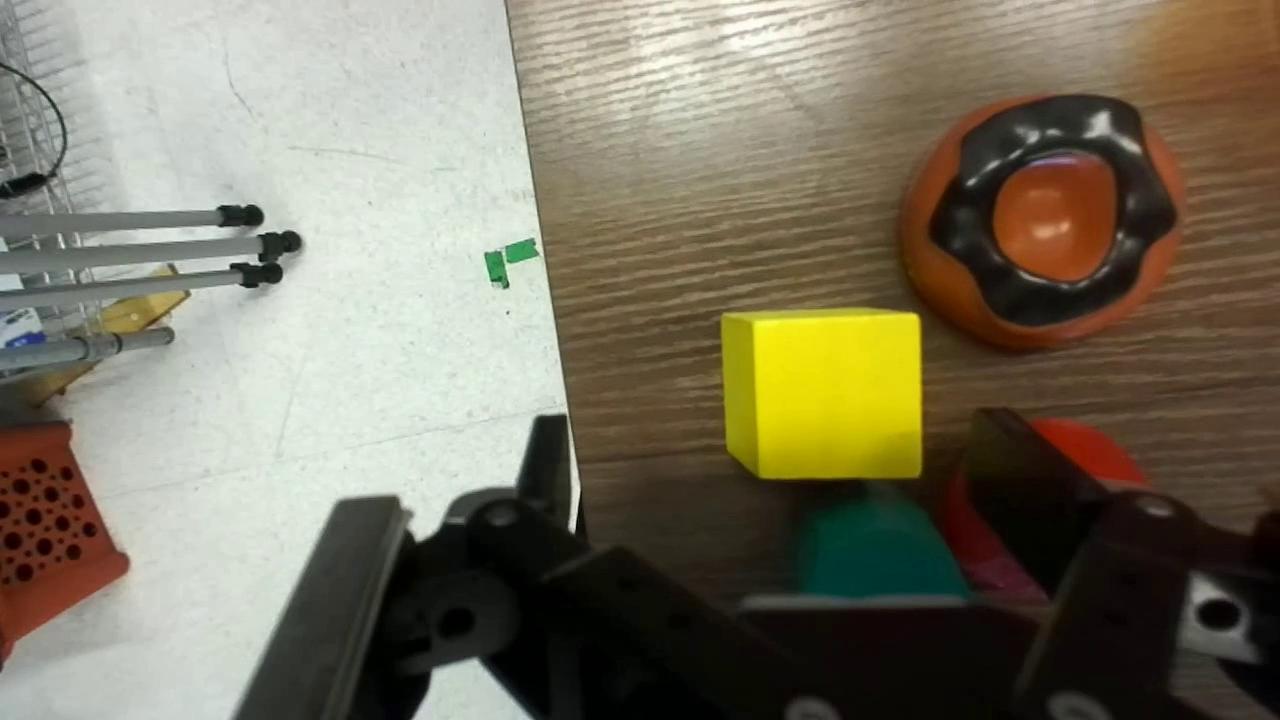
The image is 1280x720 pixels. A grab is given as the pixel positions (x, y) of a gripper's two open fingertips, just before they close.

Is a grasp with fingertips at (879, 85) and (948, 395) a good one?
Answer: No

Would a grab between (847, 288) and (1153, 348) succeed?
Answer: No

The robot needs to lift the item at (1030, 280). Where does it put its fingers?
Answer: [[999, 61], [1034, 386]]

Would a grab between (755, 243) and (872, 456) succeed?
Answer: No

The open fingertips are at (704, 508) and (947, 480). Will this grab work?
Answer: No

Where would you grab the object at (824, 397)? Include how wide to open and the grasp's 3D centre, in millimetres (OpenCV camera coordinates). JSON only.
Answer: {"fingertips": [[688, 389], [948, 380]], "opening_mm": 68, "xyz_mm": [48, 7, 197]}

